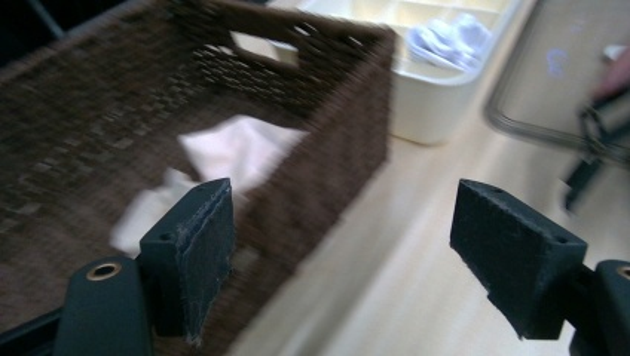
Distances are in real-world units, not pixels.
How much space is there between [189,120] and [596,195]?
0.390 meters

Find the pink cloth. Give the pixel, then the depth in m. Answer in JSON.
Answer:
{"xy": [238, 149], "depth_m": 0.268}

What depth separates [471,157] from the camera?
0.941 feet

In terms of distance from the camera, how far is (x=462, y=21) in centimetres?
28.5

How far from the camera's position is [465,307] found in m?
0.214

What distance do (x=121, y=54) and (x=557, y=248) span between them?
369 mm

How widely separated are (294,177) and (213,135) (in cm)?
13.6

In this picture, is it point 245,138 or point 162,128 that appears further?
point 162,128

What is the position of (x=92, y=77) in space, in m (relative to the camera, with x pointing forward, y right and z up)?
(0.302, -0.210, 0.095)

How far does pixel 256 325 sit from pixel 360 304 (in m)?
0.074

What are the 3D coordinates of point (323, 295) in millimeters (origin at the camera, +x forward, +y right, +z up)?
(231, 6, -84)

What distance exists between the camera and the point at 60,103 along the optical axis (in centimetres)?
29.1

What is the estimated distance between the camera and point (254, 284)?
20.3 centimetres

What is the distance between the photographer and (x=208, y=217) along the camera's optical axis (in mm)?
77

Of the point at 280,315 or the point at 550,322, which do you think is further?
the point at 280,315

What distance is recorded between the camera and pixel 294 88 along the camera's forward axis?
0.304m

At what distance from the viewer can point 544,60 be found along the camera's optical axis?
34.9 centimetres

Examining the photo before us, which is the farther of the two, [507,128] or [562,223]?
[507,128]
